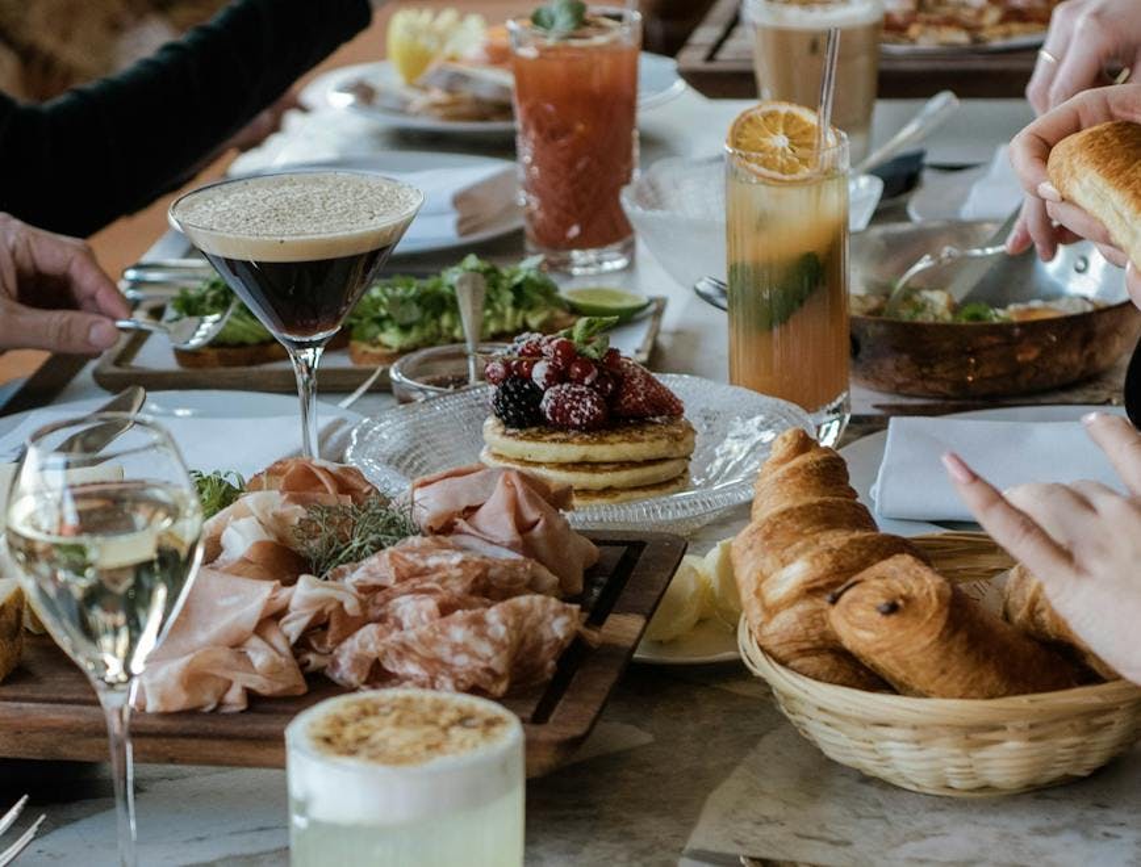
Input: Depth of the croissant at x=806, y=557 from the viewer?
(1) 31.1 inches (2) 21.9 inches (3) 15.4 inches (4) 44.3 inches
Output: (4)
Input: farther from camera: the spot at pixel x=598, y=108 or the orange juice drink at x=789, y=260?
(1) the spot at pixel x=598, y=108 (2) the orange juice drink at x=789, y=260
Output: (1)
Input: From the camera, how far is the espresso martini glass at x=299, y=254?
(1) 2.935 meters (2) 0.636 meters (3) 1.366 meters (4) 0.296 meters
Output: (3)
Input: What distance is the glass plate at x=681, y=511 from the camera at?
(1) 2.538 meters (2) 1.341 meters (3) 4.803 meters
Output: (2)
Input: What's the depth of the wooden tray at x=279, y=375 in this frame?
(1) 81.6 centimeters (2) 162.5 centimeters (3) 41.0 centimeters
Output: (2)
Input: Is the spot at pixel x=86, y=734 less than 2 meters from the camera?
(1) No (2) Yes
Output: (2)
